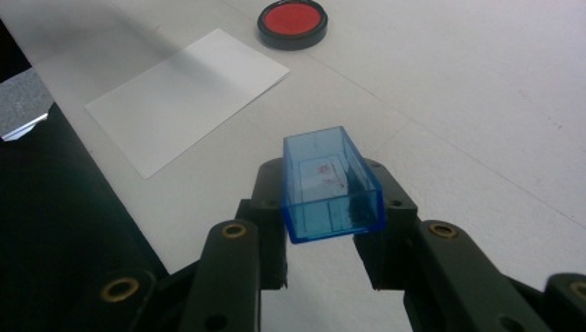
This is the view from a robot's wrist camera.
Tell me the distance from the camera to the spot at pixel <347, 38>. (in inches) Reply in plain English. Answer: Its depth is about 11.6in.
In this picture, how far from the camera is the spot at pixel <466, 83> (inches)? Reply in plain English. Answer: I'd say 10.0in.
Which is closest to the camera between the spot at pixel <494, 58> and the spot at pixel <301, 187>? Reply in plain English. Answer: The spot at pixel <301, 187> is the nearer one.
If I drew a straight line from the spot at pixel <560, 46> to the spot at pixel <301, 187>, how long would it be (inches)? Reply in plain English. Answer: Straight line: 12.9in.
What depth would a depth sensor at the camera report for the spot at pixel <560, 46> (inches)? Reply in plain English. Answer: I'd estimate 10.7in.
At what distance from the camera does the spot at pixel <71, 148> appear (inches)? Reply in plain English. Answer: Maybe 9.9in.
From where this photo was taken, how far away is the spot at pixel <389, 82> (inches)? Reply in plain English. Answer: Estimated at 10.2in.
